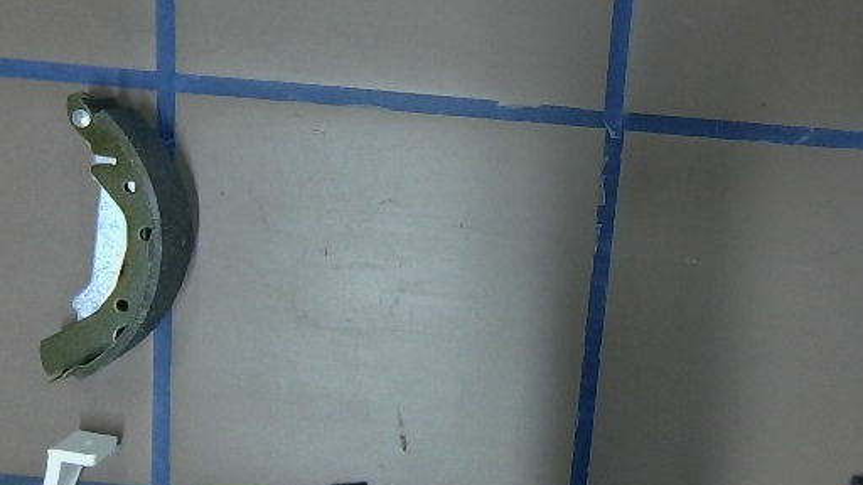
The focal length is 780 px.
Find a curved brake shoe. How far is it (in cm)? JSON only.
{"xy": [144, 246], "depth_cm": 40.9}
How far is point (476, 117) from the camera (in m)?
0.418
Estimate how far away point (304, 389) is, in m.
0.443
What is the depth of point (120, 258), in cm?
41.5
